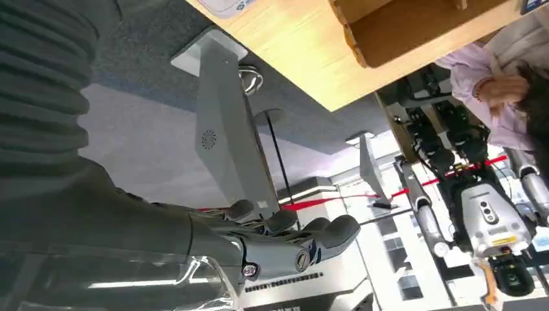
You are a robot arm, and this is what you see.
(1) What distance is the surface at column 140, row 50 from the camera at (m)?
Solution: 1.321 metres
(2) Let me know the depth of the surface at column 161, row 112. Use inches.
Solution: 73.9 inches
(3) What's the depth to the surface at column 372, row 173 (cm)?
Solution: 343.1 centimetres
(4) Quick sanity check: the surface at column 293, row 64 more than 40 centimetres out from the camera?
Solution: yes
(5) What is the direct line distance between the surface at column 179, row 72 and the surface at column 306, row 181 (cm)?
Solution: 419.1 centimetres
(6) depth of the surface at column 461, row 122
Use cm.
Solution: 173.3 centimetres
